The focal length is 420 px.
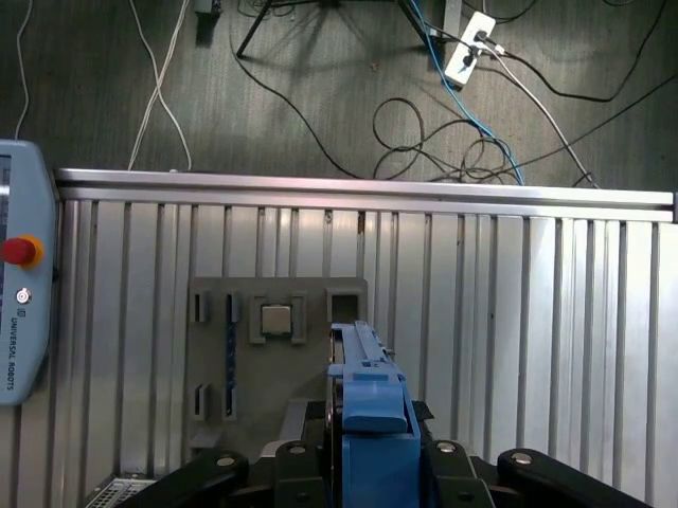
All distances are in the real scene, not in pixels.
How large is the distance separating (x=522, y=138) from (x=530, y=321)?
1054 millimetres

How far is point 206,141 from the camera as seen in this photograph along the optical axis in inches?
53.10

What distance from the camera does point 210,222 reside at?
0.501 meters

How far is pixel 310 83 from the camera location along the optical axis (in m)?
1.352

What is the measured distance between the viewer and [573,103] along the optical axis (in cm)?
137.4

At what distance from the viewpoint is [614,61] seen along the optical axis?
1378 mm

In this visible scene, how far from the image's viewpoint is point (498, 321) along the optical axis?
1.657 ft

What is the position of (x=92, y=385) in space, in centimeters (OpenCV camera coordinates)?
(-28.9, 15.1, 49.5)

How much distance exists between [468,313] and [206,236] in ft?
1.075

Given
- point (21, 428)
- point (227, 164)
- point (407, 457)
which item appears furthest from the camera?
point (227, 164)

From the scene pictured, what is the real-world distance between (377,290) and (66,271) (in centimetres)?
37.2

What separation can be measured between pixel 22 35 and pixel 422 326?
5.316 feet

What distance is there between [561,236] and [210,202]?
427 millimetres

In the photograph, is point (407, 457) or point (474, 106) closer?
point (407, 457)

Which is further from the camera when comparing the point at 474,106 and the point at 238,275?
the point at 474,106

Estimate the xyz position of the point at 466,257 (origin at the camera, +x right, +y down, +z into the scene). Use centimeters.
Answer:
(15.6, -0.1, 50.5)

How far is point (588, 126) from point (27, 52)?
1.851 meters

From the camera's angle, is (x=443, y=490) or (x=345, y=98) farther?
(x=345, y=98)

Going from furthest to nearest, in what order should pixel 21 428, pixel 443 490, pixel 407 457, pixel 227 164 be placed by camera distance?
1. pixel 227 164
2. pixel 21 428
3. pixel 407 457
4. pixel 443 490

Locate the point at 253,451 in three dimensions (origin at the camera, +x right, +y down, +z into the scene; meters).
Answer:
(-0.096, 0.224, 0.486)

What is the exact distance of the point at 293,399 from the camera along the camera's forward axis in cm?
48.6

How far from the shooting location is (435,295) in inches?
19.85

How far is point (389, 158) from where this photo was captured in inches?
53.50
